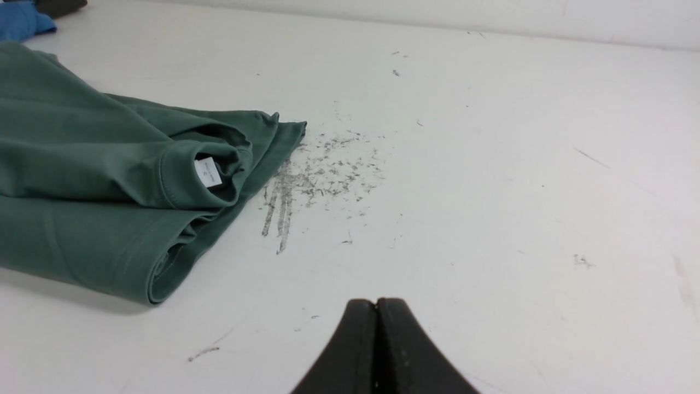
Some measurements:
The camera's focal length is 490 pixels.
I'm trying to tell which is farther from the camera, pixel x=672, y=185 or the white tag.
pixel x=672, y=185
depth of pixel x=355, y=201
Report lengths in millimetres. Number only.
391
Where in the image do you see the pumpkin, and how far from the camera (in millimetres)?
Can't see any pumpkin
